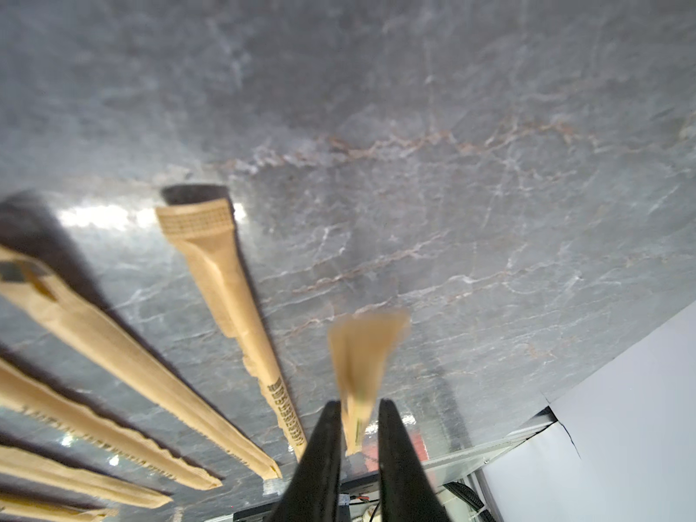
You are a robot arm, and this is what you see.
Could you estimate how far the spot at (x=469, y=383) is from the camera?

Estimated at 194 millimetres.

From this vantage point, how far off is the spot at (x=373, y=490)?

About 405 millimetres from the camera.

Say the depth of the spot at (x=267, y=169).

It's roughly 63 millimetres from the lens.

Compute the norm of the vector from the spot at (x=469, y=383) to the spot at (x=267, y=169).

About 188 millimetres, straight-line.

